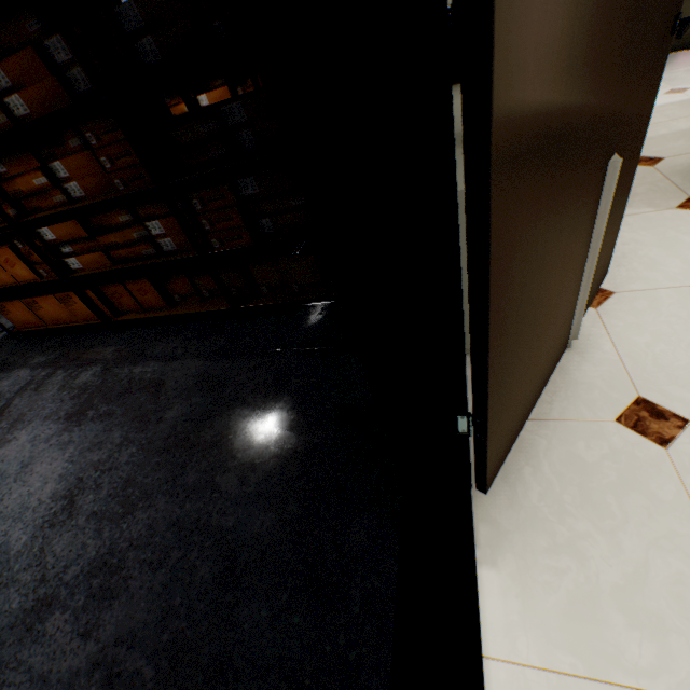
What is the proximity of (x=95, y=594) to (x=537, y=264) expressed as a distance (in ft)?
6.22

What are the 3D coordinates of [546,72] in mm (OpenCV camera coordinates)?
(309, -419, 531)

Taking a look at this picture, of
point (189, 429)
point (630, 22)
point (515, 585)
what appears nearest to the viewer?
point (630, 22)

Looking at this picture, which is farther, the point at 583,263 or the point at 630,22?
the point at 583,263

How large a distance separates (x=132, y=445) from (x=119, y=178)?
1.47 meters

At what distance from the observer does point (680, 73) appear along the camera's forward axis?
144 inches

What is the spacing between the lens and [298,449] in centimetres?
156

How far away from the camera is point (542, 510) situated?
3.73 feet

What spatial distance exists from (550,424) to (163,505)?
65.6 inches

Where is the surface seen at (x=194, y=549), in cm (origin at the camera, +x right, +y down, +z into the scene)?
(-59, 80, 135)

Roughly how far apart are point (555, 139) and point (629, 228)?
1.94 m

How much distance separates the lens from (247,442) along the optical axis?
166 centimetres

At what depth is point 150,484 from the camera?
1.64 meters

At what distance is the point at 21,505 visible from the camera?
5.78ft

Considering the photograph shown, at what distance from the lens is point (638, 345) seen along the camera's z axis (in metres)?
1.48

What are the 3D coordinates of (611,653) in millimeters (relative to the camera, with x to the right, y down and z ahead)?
(675, 781, 873)

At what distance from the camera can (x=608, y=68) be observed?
76 centimetres

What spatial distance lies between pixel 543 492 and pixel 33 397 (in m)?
3.18

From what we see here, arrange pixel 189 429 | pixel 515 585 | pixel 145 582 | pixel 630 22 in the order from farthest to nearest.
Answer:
1. pixel 189 429
2. pixel 145 582
3. pixel 515 585
4. pixel 630 22

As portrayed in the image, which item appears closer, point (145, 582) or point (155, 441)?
point (145, 582)

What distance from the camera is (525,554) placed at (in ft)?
3.49

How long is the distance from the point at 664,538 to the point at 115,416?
2.54 m

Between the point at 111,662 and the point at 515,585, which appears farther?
the point at 111,662
